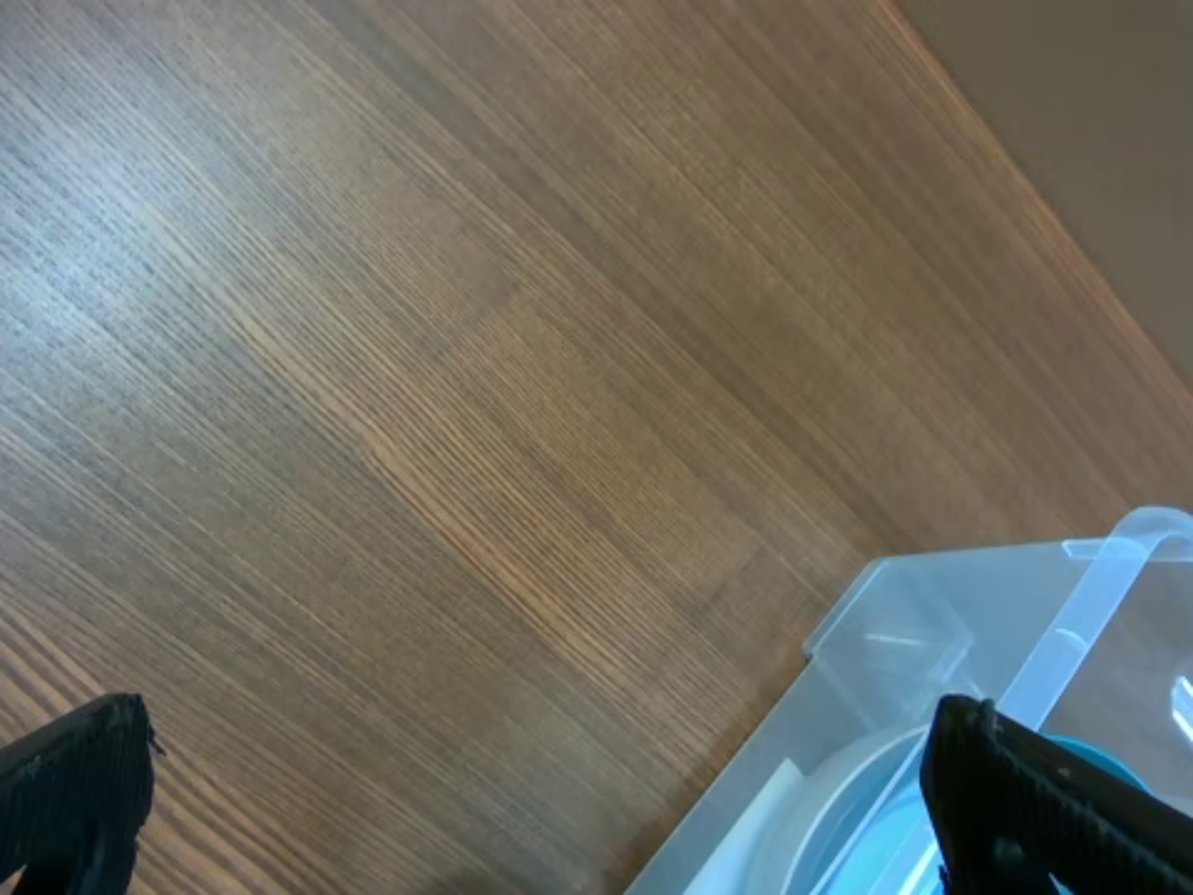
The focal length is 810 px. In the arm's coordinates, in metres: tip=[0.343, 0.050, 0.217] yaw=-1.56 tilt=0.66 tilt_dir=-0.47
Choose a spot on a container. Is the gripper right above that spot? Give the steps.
Container: at (1151, 699)
Spot straight below the gripper: (337, 603)
Offset right in the picture ≈ 0.322 m
Offset up in the picture ≈ -0.040 m
Picture right, in the arm's axes = (cos(yaw), sin(yaw)) = (cos(-1.56), sin(-1.56)) = (0.011, -1.000)
Picture up, in the arm's axes = (-sin(yaw), cos(yaw)) = (1.000, 0.011)
Move = offset right × picture right + offset up × picture up = 0.322 × (0.011, -1.000) + (-0.040) × (1.000, 0.011) = (-0.036, -0.322) m
Goal = tip + move = (0.343, 0.050) + (-0.036, -0.322) = (0.307, -0.272) m
Distance to move = √((-0.036)² + (-0.322)²) = 0.324 m
Lined up (within 0.02 m)? 0.324 ≥ 0.02, so no
